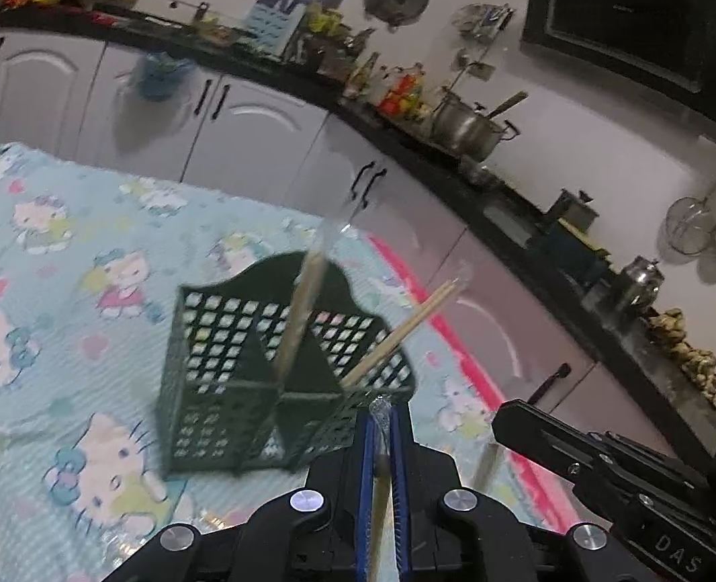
Along the camera's viewing axis, point (134, 97) is 42 inches out.
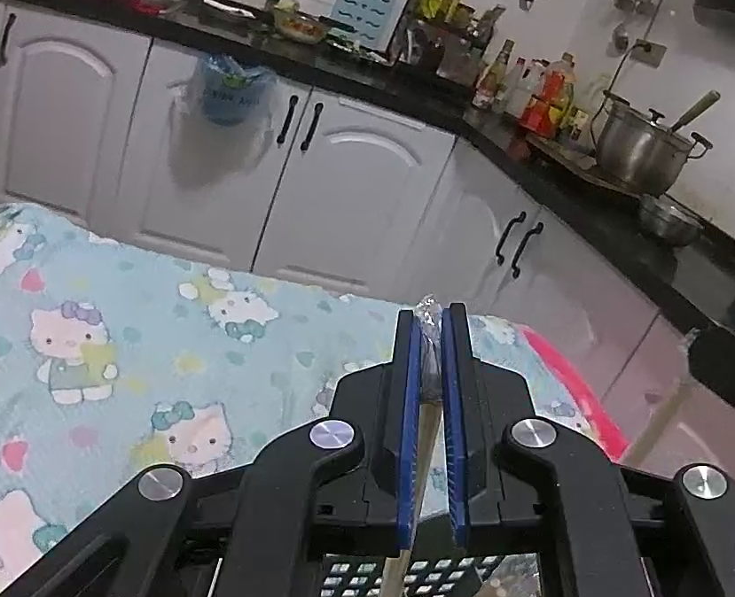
Along the camera's viewing axis, point (465, 151) is 54 inches out.
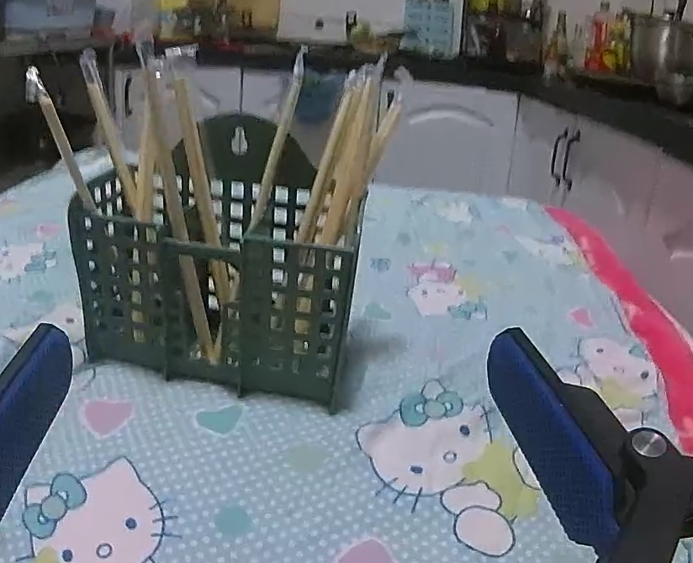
Along the camera's viewing axis, point (352, 180) is 12 inches out.
